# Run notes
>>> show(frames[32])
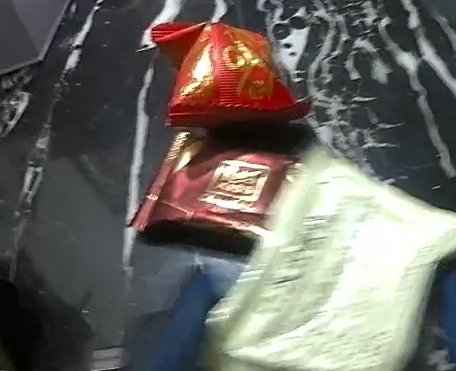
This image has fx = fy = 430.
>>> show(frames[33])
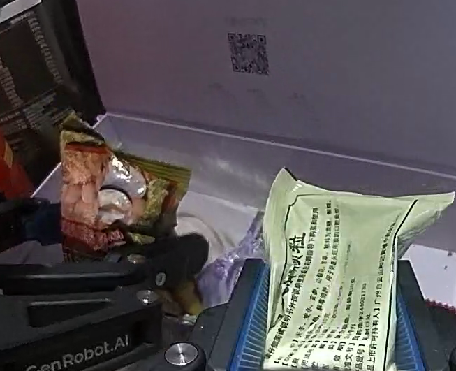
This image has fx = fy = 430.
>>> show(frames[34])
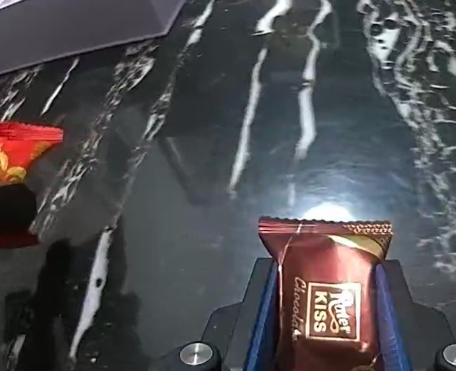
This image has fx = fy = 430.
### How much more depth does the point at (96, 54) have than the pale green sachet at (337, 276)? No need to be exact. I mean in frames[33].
4 inches.

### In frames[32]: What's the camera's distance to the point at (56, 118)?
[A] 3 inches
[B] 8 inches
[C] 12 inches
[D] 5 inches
[B]

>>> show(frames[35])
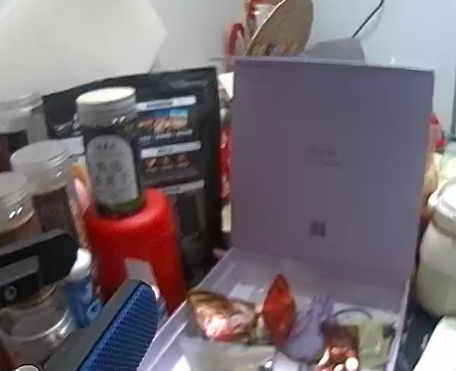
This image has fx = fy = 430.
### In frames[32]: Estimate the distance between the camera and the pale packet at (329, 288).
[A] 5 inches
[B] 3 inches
[A]

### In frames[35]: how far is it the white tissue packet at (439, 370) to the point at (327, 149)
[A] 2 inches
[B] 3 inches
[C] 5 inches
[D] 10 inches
[D]

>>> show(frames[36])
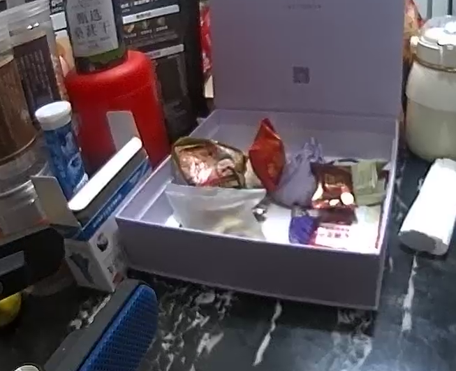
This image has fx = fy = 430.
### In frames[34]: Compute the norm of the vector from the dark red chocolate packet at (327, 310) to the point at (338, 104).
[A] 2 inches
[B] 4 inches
[B]

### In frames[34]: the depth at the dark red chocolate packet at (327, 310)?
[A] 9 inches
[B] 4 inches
[B]

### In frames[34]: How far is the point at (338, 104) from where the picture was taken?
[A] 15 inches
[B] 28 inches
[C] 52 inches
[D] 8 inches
[D]

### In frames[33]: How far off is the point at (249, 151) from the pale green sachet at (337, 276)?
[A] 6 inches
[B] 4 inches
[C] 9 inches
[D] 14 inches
[B]

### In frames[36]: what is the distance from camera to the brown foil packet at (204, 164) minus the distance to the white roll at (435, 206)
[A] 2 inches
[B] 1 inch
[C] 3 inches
[A]

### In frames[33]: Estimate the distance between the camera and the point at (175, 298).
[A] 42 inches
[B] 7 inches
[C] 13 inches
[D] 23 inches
[B]

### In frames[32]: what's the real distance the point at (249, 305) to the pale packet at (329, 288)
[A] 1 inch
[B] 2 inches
[A]

